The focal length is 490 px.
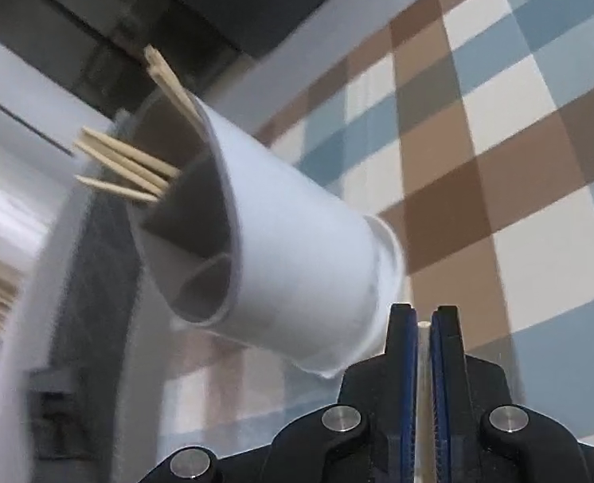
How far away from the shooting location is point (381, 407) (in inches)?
3.36

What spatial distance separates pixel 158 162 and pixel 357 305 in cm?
15.4

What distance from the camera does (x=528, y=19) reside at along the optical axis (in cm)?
31.2

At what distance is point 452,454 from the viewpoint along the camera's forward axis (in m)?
0.074

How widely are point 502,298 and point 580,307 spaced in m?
0.046

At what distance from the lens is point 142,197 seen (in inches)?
12.20

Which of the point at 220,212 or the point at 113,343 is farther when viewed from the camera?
the point at 113,343

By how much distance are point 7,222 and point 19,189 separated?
0.293 meters

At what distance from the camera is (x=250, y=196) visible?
0.241 metres

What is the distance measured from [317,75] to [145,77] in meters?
1.081

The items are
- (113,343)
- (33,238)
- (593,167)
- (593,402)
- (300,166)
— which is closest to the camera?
(593,402)

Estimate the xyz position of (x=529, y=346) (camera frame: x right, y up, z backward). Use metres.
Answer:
(0.111, -0.054, -0.218)

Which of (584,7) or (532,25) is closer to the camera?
(584,7)

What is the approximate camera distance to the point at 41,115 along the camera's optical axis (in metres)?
2.334

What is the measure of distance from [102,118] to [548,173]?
97.17 inches

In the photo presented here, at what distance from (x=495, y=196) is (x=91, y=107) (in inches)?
95.61

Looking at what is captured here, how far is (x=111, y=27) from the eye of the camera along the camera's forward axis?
1.939 meters

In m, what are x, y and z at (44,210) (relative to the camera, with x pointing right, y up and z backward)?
(-1.514, 0.142, -2.636)

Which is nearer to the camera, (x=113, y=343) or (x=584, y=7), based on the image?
(x=584, y=7)

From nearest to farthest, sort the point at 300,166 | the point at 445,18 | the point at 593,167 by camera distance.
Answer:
1. the point at 593,167
2. the point at 445,18
3. the point at 300,166

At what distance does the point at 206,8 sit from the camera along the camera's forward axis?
1764 millimetres

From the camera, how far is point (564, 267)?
21.8 cm

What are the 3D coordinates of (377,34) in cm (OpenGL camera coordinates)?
(7.9, 22.2, -49.0)
